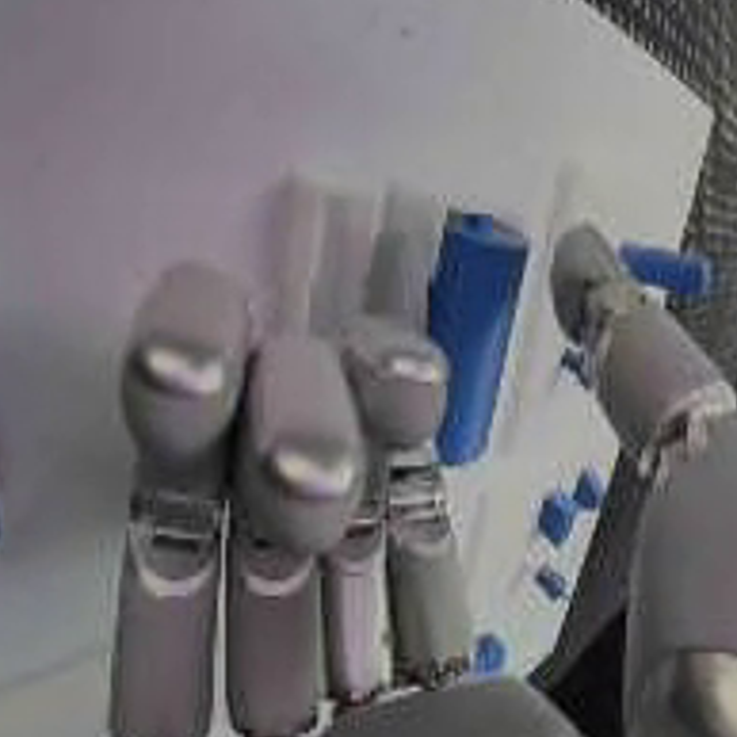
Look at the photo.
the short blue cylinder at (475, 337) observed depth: 6.0 inches
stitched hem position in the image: can't see any stitched hem
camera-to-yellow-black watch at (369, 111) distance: not visible
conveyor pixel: conveyor not visible
